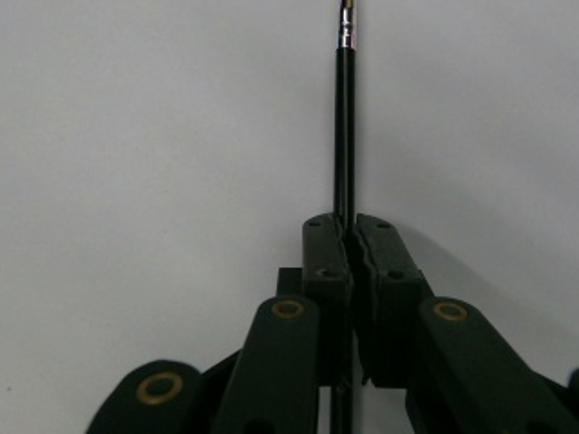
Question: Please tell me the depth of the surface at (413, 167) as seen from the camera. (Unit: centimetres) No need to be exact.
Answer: Its depth is about 11 cm.

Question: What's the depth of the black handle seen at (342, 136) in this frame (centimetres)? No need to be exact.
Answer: Depth: 11 cm.

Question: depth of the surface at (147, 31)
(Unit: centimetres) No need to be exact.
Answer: Looks like 13 cm.

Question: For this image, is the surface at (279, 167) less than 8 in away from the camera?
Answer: yes

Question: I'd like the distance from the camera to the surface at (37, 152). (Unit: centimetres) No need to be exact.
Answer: Close to 13 cm.

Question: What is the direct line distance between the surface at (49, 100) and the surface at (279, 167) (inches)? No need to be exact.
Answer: About 3 in apart.

